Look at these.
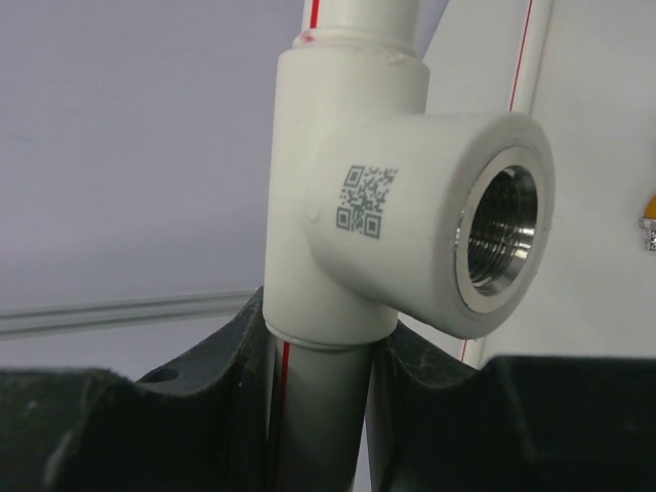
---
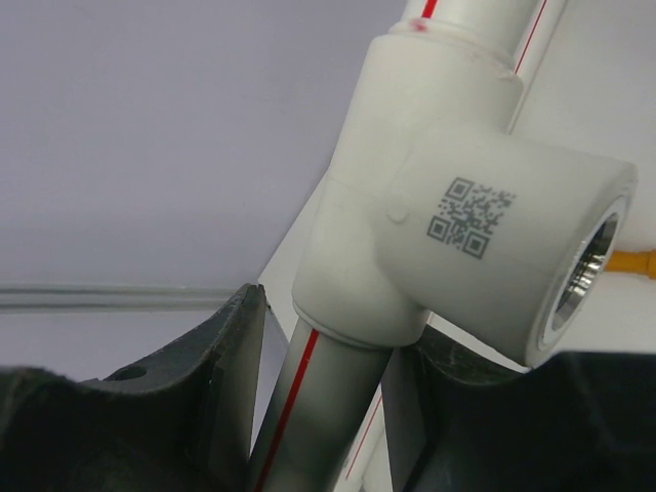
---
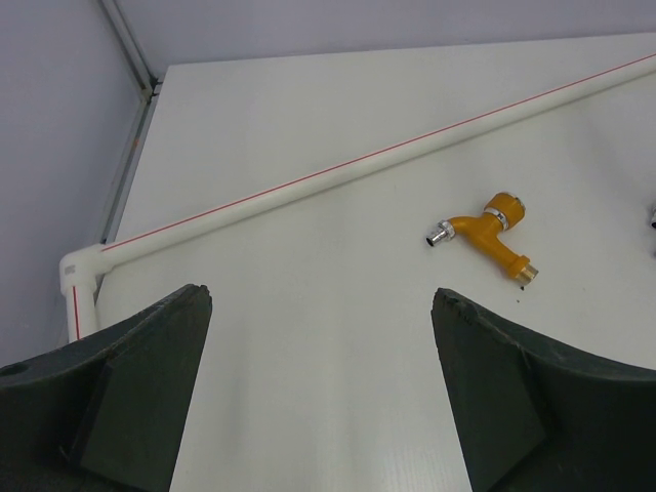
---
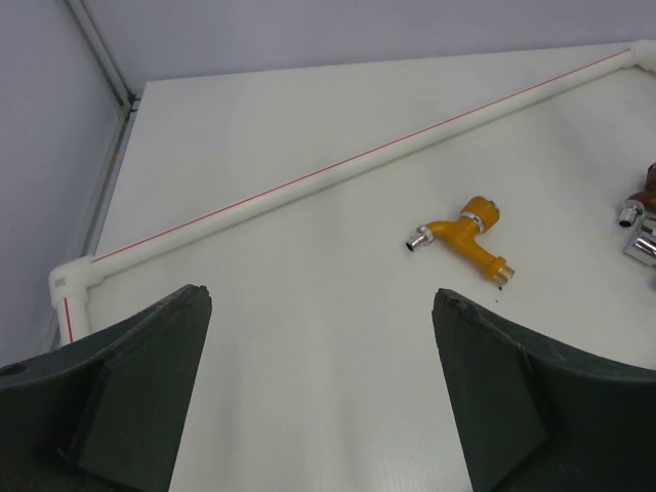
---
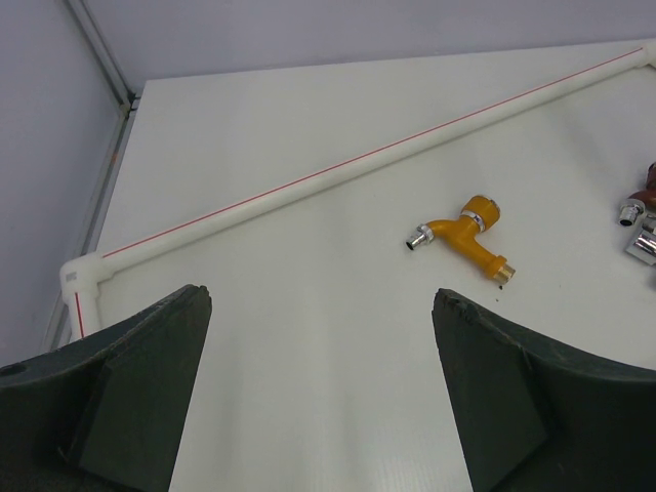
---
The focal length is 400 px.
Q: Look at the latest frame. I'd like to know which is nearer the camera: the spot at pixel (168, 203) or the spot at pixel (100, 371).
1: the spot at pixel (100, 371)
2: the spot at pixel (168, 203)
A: 1
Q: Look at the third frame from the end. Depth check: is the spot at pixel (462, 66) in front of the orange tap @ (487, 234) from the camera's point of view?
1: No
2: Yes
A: 1
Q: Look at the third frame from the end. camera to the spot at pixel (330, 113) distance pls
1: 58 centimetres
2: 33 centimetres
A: 1
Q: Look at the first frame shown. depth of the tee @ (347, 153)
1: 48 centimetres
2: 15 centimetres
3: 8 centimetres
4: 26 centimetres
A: 3
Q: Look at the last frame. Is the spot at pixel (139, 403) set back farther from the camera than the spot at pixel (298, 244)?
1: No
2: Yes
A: 1
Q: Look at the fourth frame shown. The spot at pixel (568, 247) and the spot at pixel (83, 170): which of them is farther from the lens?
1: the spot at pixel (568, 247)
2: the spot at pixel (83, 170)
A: 2
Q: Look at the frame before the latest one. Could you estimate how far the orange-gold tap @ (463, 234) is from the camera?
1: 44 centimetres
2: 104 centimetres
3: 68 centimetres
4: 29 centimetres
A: 1
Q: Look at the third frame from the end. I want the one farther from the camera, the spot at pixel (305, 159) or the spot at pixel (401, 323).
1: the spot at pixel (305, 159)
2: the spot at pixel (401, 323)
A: 1
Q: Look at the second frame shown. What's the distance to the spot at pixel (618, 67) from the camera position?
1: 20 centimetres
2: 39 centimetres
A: 2
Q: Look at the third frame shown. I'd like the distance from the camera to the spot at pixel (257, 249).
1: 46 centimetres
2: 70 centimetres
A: 1
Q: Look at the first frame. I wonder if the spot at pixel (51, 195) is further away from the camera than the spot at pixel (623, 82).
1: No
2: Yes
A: 2
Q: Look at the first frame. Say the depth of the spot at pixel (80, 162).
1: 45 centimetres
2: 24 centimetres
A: 1
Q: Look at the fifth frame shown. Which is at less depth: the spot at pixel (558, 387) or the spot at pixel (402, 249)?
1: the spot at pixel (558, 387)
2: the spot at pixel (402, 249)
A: 1
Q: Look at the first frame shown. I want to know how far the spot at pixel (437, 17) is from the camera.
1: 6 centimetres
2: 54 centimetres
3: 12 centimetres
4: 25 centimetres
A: 2
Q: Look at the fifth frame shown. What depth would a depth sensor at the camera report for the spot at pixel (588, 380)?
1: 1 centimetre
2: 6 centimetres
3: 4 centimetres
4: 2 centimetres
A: 2
